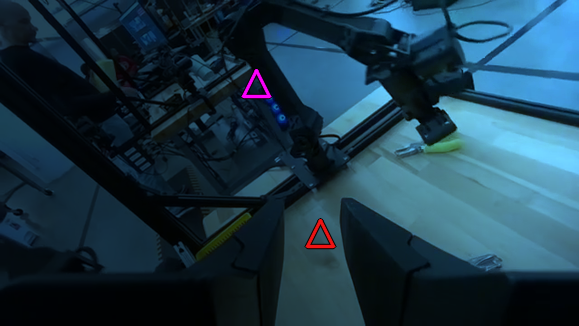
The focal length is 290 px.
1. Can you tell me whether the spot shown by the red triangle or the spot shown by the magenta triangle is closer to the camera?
spot shown by the red triangle
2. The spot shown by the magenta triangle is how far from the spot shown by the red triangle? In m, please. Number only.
2.04
